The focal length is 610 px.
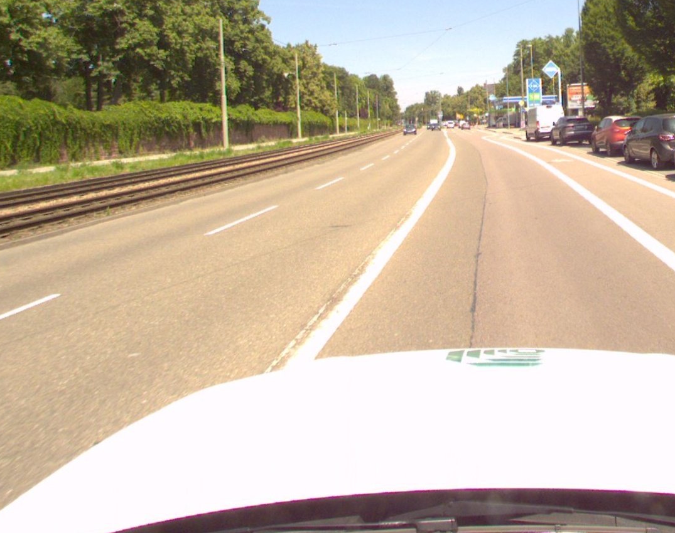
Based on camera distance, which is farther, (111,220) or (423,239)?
(111,220)

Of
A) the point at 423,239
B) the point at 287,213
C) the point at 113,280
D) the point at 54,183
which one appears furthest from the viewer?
the point at 54,183

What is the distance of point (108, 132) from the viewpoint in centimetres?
3655

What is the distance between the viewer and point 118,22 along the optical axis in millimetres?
43132

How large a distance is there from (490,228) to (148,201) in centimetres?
988

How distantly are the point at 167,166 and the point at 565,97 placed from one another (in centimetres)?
5187

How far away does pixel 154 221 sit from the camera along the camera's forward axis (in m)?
11.6

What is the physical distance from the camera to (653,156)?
52.5ft

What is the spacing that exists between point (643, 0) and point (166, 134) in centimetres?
3082

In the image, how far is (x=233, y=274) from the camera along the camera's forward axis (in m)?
6.82

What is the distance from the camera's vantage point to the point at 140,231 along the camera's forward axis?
10457 millimetres

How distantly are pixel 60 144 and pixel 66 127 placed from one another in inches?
33.8

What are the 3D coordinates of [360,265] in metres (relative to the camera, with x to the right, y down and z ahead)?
(0.28, -0.02, 6.74)

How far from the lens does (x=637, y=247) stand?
22.8 feet

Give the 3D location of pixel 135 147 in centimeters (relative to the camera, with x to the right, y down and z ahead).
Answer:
(-1153, -713, 3941)

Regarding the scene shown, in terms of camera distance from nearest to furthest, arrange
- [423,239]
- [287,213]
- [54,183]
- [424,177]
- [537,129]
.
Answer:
[423,239], [287,213], [424,177], [54,183], [537,129]

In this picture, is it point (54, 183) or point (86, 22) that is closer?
point (54, 183)

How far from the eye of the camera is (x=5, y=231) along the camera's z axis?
1212 cm

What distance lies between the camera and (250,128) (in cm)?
5758

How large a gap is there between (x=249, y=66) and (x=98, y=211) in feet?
173

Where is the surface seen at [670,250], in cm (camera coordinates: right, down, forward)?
(388, -9, 664)

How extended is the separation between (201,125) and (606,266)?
1701 inches

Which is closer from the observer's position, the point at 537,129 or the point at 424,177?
the point at 424,177
